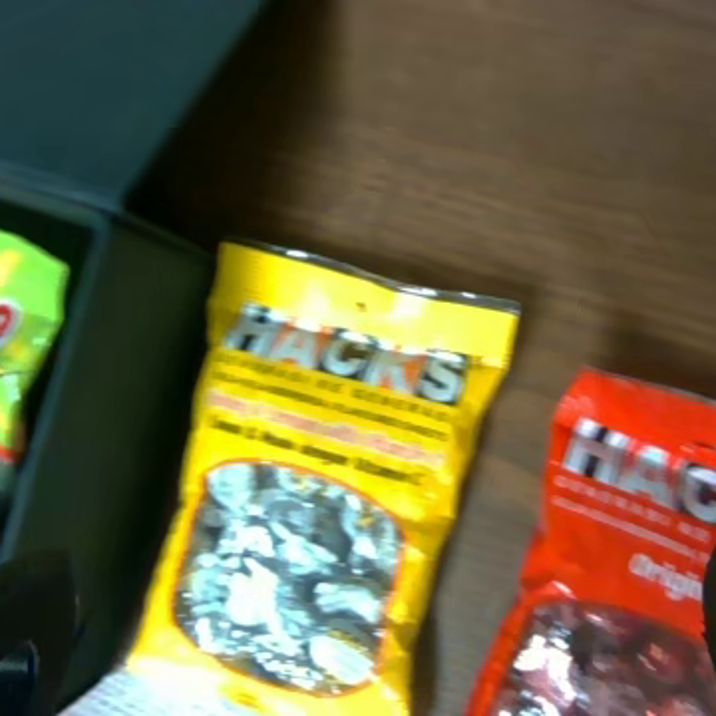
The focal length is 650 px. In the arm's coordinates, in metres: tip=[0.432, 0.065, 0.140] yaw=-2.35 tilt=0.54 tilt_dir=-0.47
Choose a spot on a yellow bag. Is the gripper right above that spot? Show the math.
Yellow bag: pixel (357, 360)
Going straight down, the gripper lands at: (449, 489)
Error right in the image ≈ -0.033 m
Error up in the image ≈ 0.045 m
Image right, in the arm's axes = (cos(yaw), sin(yaw)) = (cos(-2.35), sin(-2.35)) = (-0.703, -0.711)
Image up, in the arm's axes = (-sin(yaw), cos(yaw)) = (0.711, -0.703)
Move = error right × image right + error up × image up = -0.033 × (-0.703, -0.711) + 0.045 × (0.711, -0.703) = (0.055, -0.008) m
Target = tip + move = (0.432, 0.065) + (0.055, -0.008) = (0.487, 0.057) m
Length of the move = √(0.055² + (-0.008)²) = 0.056 m
Lined up (within 0.02 m)? 0.056 ≥ 0.02, so no
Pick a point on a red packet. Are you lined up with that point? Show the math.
Red packet: pixel (679, 470)
Going straight down, the gripper lands at: (449, 489)
Error right in the image ≈ 0.075 m
Error up in the image ≈ 0.008 m
Image right, in the arm's axes = (cos(yaw), sin(yaw)) = (cos(-2.35), sin(-2.35)) = (-0.703, -0.711)
Image up, in the arm's axes = (-sin(yaw), cos(yaw)) = (0.711, -0.703)
Move = error right × image right + error up × image up = 0.075 × (-0.703, -0.711) + 0.008 × (0.711, -0.703) = (-0.047, -0.059) m
Target = tip + move = (0.432, 0.065) + (-0.047, -0.059) = (0.385, 0.006) m
Length of the move = √((-0.047)² + (-0.059)²) = 0.075 m
Lined up (within 0.02 m)? 0.075 ≥ 0.02, so no
